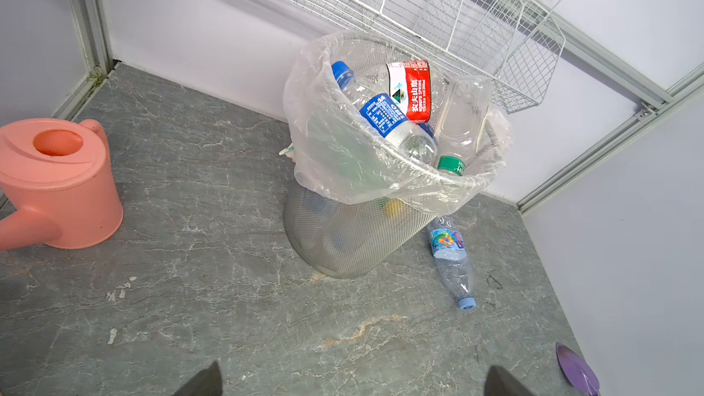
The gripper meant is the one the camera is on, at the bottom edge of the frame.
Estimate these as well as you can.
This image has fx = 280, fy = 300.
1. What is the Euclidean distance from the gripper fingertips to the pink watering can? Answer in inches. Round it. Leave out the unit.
15
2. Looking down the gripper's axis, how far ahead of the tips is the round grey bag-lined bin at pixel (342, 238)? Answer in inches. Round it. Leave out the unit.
12
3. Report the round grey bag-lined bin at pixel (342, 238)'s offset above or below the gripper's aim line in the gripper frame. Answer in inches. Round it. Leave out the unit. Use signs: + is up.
-5
